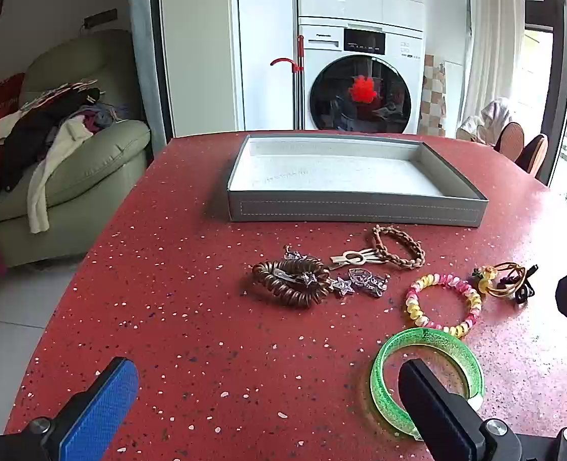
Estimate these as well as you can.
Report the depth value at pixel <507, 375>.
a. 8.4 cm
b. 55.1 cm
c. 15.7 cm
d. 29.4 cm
c

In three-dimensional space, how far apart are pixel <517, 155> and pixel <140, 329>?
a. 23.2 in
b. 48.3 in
b

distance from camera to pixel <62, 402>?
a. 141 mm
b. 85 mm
a

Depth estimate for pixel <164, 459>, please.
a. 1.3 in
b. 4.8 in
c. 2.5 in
b

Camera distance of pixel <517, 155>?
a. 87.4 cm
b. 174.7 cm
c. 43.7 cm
a

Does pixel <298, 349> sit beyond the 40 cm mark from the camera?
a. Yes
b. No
b

